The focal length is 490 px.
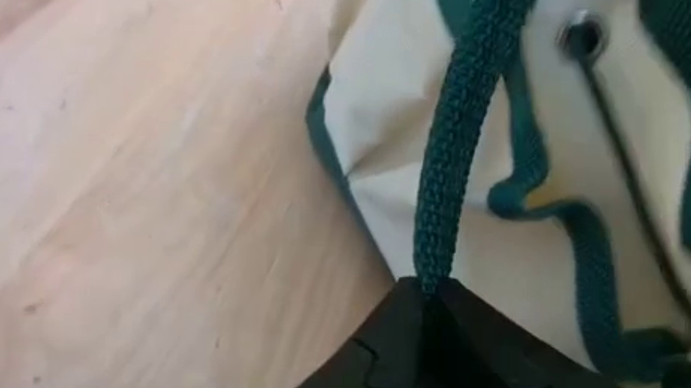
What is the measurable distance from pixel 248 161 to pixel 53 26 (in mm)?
77

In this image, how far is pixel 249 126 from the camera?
0.187 meters

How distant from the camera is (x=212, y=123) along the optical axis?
18.1cm

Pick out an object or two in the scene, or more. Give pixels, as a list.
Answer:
- green webbing loop handle [430, 247]

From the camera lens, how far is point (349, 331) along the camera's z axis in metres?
0.171

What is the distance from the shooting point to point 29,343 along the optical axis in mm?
131

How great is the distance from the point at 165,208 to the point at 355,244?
0.225 ft

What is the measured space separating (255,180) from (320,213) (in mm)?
27

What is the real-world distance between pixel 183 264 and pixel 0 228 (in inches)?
1.94

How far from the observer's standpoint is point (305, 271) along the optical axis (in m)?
0.172

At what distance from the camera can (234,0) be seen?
20.9cm

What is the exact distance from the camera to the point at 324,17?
22.8cm

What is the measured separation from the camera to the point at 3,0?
0.167 m

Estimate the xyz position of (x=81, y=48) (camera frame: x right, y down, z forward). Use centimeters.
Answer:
(-8.9, -4.9, 17.1)

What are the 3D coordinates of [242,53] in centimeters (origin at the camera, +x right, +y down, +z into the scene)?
(-4.1, -5.6, 20.0)

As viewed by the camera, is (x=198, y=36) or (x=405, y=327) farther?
(x=198, y=36)

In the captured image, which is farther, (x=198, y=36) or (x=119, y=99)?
(x=198, y=36)

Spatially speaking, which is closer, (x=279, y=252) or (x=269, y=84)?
(x=279, y=252)
